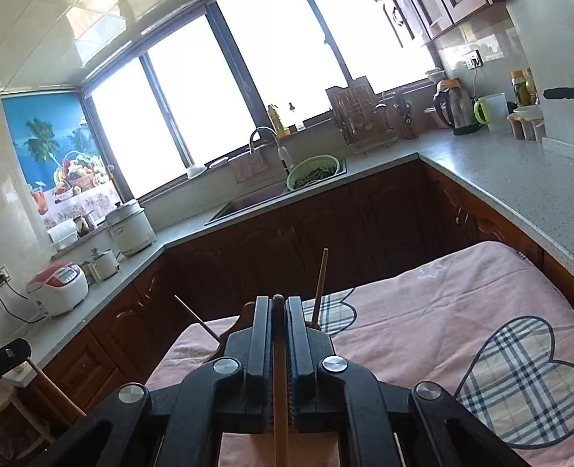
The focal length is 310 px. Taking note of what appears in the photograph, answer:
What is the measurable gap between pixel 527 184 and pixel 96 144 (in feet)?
8.468

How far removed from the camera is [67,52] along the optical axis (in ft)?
4.505

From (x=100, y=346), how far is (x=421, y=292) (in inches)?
45.51

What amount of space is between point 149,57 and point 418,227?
81.46 inches

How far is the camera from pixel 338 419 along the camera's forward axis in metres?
0.068

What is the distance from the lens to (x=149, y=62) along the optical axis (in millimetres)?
1787

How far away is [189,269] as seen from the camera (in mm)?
1608

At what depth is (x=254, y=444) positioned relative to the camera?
333 millimetres

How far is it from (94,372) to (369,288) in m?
1.067

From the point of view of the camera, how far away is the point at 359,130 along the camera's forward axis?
69.67 inches

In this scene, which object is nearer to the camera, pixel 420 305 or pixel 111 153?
pixel 420 305

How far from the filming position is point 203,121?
1909 mm

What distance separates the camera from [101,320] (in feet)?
3.446

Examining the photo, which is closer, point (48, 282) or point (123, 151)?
point (48, 282)

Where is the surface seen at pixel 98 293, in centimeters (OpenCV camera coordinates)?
(-84.6, 27.9, 117.9)

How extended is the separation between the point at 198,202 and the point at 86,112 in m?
1.247

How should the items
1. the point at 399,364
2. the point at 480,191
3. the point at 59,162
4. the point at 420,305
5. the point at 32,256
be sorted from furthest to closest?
1. the point at 59,162
2. the point at 32,256
3. the point at 480,191
4. the point at 420,305
5. the point at 399,364

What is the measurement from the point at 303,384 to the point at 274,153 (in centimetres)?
183.4

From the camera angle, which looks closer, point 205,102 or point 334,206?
point 334,206

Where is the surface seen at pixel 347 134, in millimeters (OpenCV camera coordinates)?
(373, -596, 1776)

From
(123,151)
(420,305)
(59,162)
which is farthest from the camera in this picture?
(123,151)

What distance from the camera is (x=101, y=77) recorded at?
1854 millimetres

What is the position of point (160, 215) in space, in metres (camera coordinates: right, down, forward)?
(-0.916, -0.125, 2.093)
